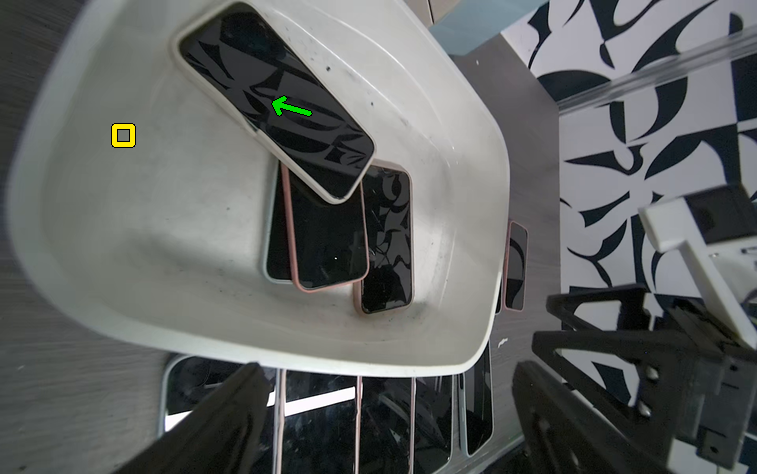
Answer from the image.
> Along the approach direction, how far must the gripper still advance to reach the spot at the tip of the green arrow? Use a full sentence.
Measured along the approach axis, the fingertips are short of the spot at the tip of the green arrow by 15.8 cm.
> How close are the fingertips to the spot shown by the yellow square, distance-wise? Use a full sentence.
Measured from the fingertips, the spot shown by the yellow square is 21.3 cm away.
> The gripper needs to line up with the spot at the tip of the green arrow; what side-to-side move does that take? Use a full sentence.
The left-right offset of the spot at the tip of the green arrow with respect to the end effector is 8.2 cm to the left.
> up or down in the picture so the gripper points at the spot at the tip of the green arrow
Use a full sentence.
Judging by the wrist camera, the tool tip reaches alignment with the spot at the tip of the green arrow by moving up.
